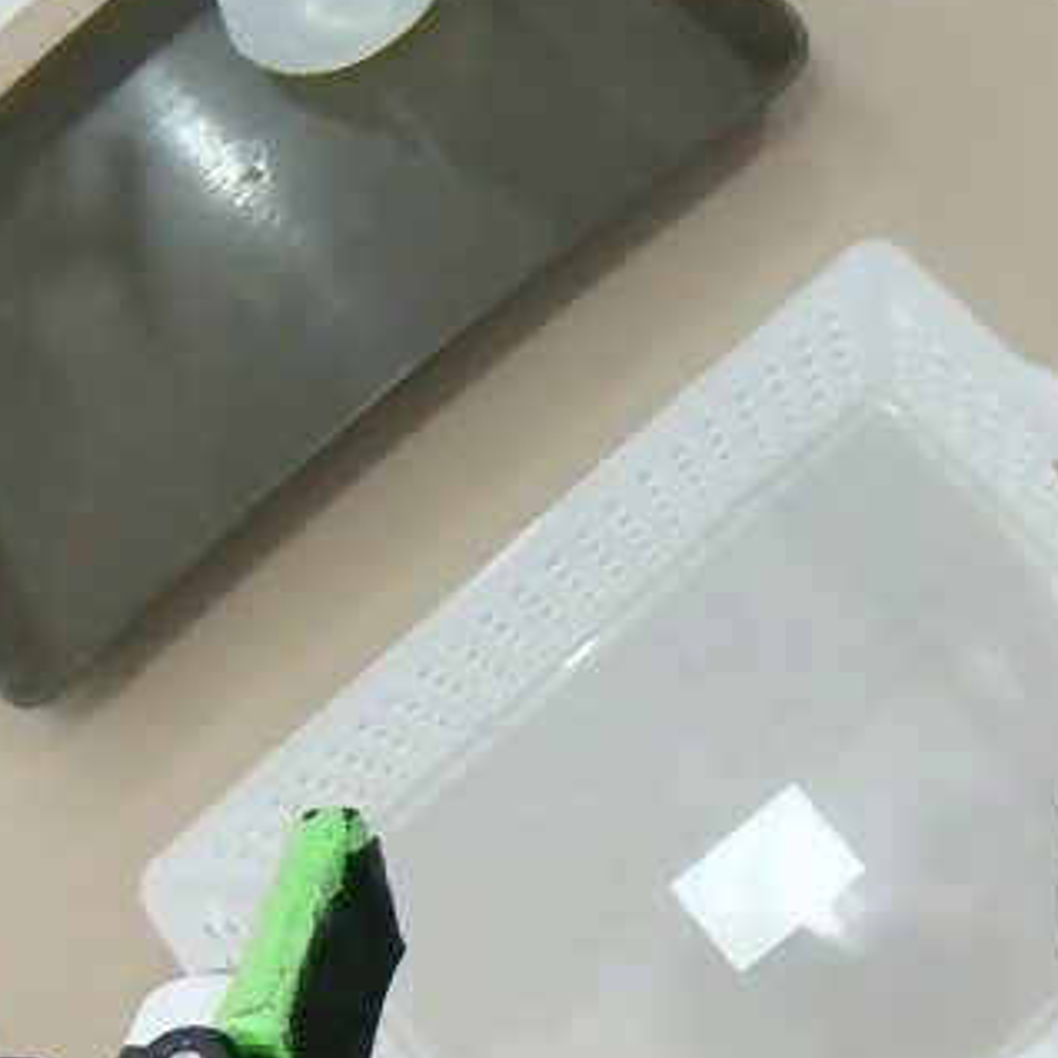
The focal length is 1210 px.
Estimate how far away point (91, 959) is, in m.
0.39
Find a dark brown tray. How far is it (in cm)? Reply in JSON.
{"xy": [154, 281], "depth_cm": 46.3}
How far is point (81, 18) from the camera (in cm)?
52.5
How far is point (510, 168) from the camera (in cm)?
44.8
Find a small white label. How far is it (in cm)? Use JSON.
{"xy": [776, 876], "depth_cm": 36.4}
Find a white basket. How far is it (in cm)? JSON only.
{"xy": [833, 587], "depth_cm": 38.6}
